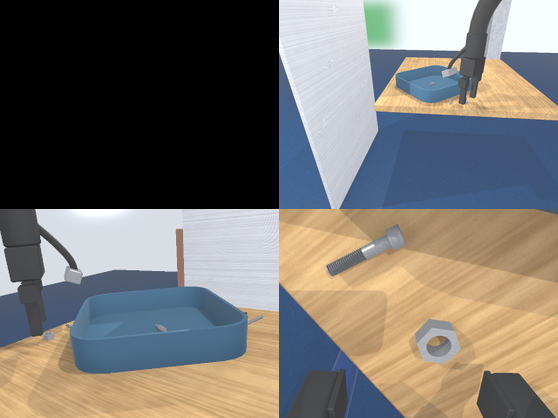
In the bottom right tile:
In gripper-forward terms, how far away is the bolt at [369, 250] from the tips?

Roughly 14 millimetres.

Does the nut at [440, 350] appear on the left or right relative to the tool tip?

Right.

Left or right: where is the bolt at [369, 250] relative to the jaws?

Left.

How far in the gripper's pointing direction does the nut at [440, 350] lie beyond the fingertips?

Roughly 16 millimetres.

